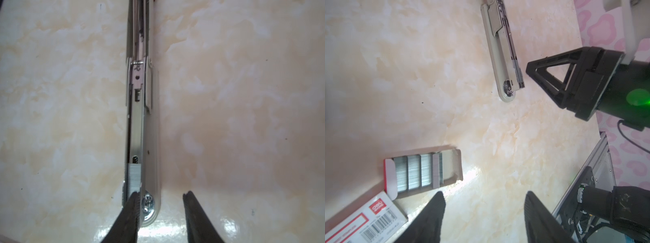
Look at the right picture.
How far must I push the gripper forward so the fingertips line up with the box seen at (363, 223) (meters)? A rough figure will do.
Around 0.01 meters.

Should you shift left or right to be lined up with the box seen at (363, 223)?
Left.

